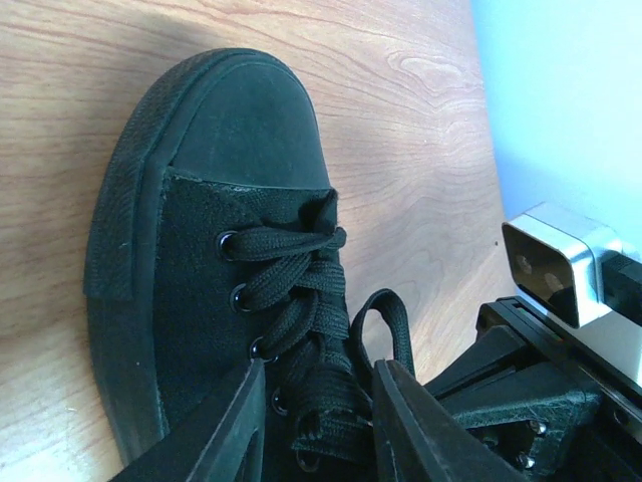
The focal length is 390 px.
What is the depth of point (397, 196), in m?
0.297
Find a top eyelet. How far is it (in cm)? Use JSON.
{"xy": [226, 235], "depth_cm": 11.3}
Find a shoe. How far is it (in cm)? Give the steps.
Location: (215, 271)
Edge pixels: (84, 286), (338, 260)
Span in pixels = √((338 − 84)² + (286 − 260)²) = 255 px
True span ≈ 7.8 cm
Depth = focal length × true span / span in pixels = 390 × 7.8 / 255 = 11.9 cm
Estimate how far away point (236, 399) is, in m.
0.074
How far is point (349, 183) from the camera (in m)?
0.244
